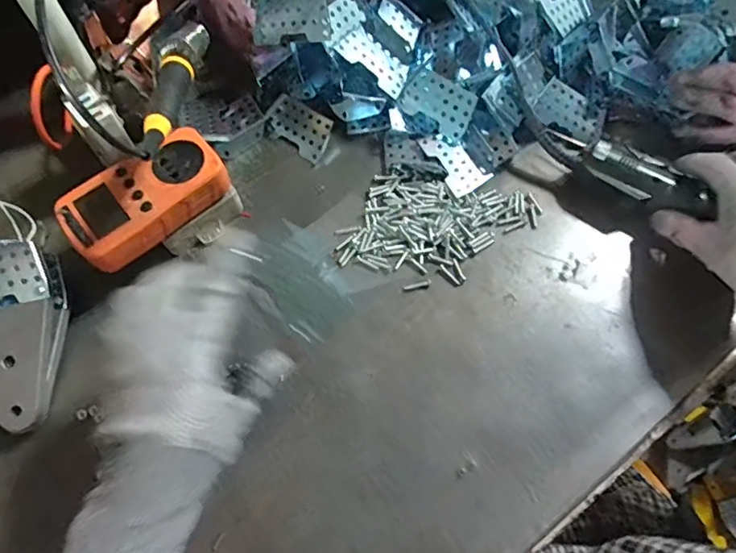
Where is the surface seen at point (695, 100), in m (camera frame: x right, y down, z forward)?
(0.303, -0.163, 0.494)

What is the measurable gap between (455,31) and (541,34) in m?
0.087

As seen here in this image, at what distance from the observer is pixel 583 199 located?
505 millimetres

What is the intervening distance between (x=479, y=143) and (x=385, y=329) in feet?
0.672

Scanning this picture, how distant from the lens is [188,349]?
28.3 centimetres

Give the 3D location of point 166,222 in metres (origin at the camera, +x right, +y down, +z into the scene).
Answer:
(-0.159, -0.042, 0.422)

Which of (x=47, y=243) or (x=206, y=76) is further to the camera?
(x=206, y=76)

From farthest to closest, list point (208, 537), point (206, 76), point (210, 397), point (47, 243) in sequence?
point (206, 76) > point (47, 243) > point (208, 537) > point (210, 397)

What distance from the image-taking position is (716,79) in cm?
49.4

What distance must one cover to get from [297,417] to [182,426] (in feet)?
0.465

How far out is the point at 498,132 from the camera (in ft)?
1.660

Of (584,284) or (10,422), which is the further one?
(584,284)

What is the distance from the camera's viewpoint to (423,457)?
40.1 centimetres

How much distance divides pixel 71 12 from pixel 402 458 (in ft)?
1.491

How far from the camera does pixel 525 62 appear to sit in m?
0.516

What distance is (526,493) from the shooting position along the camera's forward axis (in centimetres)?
38.8

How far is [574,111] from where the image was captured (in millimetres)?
522

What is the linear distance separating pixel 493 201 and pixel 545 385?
6.73 inches

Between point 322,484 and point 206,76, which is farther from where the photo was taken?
point 206,76

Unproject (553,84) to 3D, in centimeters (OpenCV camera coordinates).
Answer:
(18.2, -18.8, 52.3)

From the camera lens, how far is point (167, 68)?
0.412 m

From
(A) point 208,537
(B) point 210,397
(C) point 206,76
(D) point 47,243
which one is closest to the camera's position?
(B) point 210,397

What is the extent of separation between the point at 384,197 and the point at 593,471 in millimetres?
282
